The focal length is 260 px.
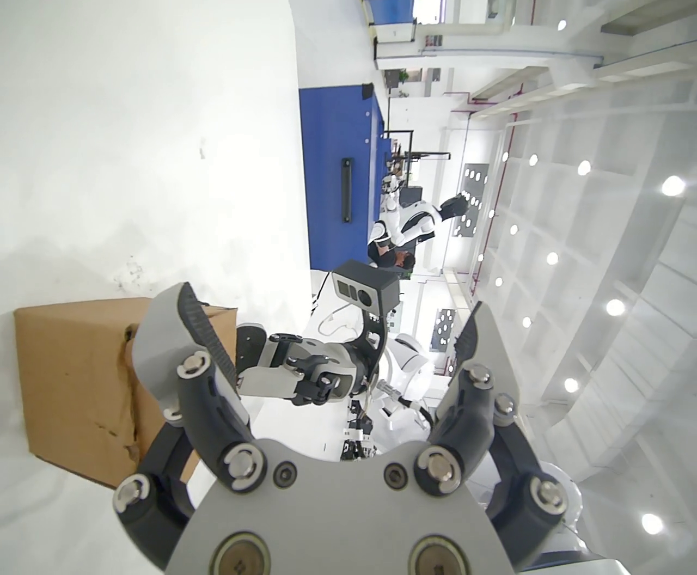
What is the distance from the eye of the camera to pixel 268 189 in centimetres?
38.2

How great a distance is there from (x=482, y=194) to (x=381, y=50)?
13.114ft

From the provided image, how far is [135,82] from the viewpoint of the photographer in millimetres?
169

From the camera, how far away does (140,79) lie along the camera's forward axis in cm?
17.2

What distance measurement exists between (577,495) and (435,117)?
768.4 centimetres

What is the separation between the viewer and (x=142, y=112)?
0.179 metres

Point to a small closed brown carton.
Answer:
(70,375)

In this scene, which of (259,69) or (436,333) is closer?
(259,69)

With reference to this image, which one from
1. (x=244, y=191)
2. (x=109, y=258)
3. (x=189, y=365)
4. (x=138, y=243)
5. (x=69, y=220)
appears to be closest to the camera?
(x=189, y=365)

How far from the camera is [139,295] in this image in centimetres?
19.2

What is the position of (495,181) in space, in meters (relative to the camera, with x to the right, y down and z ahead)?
(3.994, -2.887, 6.497)

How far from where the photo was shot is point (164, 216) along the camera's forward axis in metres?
0.209

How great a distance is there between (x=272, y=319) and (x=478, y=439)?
0.398 meters

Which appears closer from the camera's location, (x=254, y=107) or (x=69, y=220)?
(x=69, y=220)

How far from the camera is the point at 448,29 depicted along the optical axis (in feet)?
14.464

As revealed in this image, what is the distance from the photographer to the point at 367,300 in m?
0.273

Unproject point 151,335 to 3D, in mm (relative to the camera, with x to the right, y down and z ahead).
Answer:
(-60, 13, 81)

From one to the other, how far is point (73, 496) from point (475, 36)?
22.582 ft
